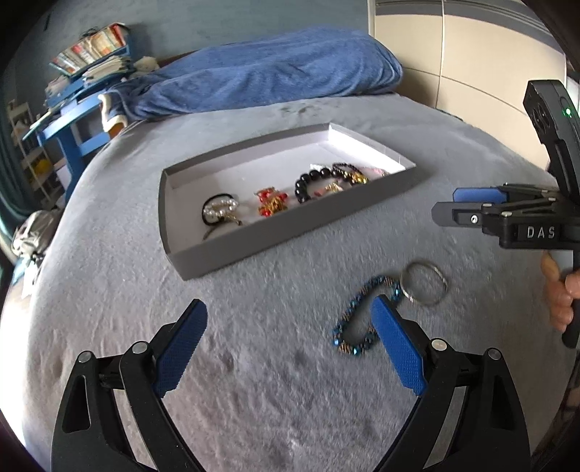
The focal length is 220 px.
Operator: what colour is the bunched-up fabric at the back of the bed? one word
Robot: Blue
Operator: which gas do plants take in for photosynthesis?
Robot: Carbon dioxide
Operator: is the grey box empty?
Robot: No, it has items inside.
Operator: Does the bed at (253, 399) appear closer to the camera than the surface at (369, 105) in this picture? Return a boolean.
Robot: true
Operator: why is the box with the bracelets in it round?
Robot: It isn't round, the box is rectangular.
